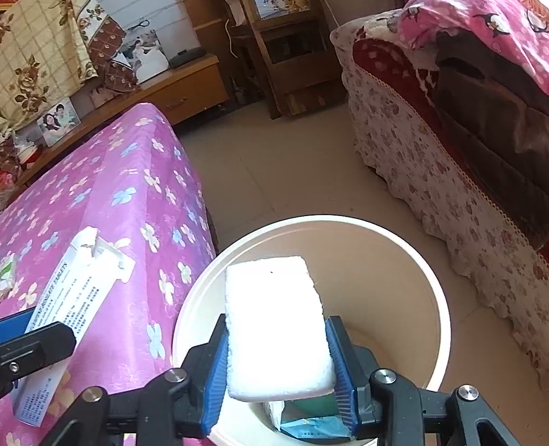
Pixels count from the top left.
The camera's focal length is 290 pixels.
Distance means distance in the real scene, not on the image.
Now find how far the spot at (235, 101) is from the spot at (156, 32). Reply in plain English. Straight-line distance, the spot at (156, 32) to the spot at (235, 101): 0.67 m.
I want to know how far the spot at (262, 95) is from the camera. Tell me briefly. The spot at (262, 95) is at a depth of 1.63 m.
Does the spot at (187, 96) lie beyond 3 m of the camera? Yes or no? no
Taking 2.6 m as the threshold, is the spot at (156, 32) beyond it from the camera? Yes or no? no
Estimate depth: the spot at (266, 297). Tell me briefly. The scene depth at the spot at (266, 297) is 0.11 m.
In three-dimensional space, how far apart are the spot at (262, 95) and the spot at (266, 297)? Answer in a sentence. As the crow flies, the spot at (262, 95) to the spot at (266, 297) is 1.73 m.
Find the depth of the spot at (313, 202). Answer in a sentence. The spot at (313, 202) has a depth from the camera of 0.89 m.
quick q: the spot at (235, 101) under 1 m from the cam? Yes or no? no
